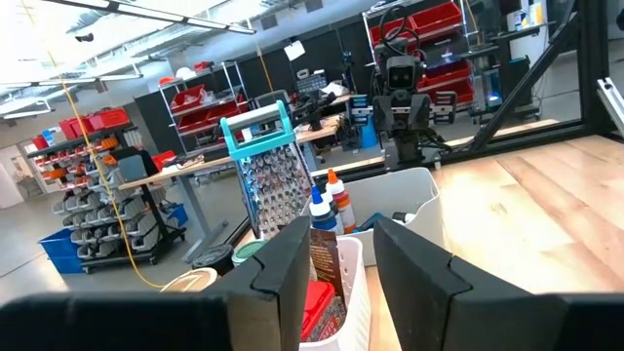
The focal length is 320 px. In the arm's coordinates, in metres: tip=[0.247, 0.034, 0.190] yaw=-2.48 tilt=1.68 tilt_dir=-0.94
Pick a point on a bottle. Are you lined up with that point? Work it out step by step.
Bottle: pixel (334, 184)
Going straight down, the gripper lands: below the image
Error right in the image ≈ 0.000 m
Error up in the image ≈ 0.387 m
Image right, in the arm's axes = (cos(yaw), sin(yaw)) = (cos(-2.48), sin(-2.48)) = (-0.789, -0.614)
Image up, in the arm's axes = (-sin(yaw), cos(yaw)) = (0.614, -0.789)
Move = error right × image right + error up × image up = 0.000 × (-0.789, -0.614) + 0.387 × (0.614, -0.789) = (0.238, -0.305) m
Target = tip + move = (0.247, 0.034) + (0.238, -0.305) = (0.485, -0.271) m
Length of the move = √(0.238² + (-0.305)²) = 0.387 m
Lined up (within 0.02 m)? 0.387 ≥ 0.02, so no
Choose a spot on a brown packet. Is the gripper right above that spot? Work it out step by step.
Brown packet: pixel (324, 244)
Going straight down, the gripper lands: below the image
Error right in the image ≈ -0.023 m
Error up in the image ≈ 0.172 m
Image right, in the arm's axes = (cos(yaw), sin(yaw)) = (cos(-2.48), sin(-2.48)) = (-0.789, -0.614)
Image up, in the arm's axes = (-sin(yaw), cos(yaw)) = (0.614, -0.789)
Move = error right × image right + error up × image up = -0.023 × (-0.789, -0.614) + 0.172 × (0.614, -0.789) = (0.124, -0.122) m
Target = tip + move = (0.247, 0.034) + (0.124, -0.122) = (0.371, -0.088) m
Length of the move = √(0.124² + (-0.122)²) = 0.174 m
Lined up (within 0.02 m)? 0.174 ≥ 0.02, so no
